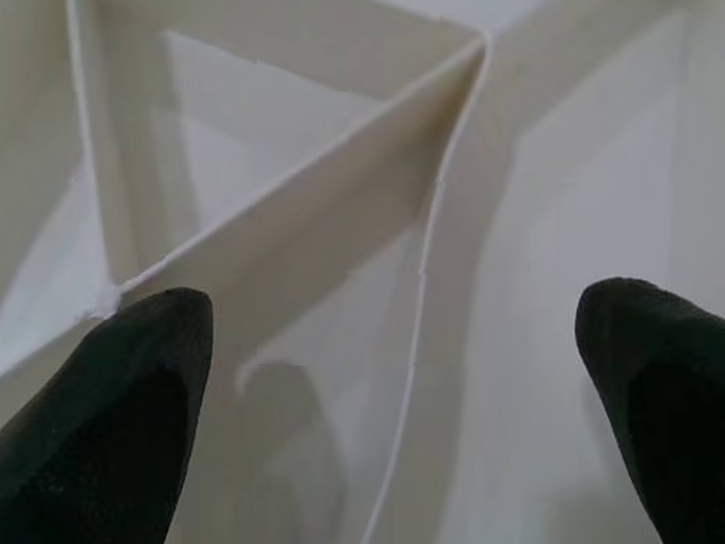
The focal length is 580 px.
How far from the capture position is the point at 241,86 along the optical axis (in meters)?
0.157

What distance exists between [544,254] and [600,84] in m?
0.060

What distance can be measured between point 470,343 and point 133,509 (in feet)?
0.272

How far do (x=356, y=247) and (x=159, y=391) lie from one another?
73 mm

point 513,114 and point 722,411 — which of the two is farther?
point 513,114

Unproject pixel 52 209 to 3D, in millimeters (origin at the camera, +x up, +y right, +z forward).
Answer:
(15, -76, 138)

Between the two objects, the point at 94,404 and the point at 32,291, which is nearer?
the point at 94,404

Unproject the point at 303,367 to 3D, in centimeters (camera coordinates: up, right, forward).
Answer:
(-2.1, -1.3, 12.8)

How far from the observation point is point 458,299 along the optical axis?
137 millimetres

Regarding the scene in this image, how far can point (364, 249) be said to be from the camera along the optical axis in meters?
0.139

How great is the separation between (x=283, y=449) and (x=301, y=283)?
37 millimetres

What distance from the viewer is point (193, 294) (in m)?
0.097

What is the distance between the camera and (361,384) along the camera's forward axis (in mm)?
127

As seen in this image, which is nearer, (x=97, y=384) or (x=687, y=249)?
(x=97, y=384)

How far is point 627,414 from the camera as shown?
0.084 meters

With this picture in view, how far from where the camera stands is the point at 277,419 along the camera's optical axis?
12.3 centimetres

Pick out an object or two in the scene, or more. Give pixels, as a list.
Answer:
- diagonal ribs [320, 194]

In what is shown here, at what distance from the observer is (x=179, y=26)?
0.518ft
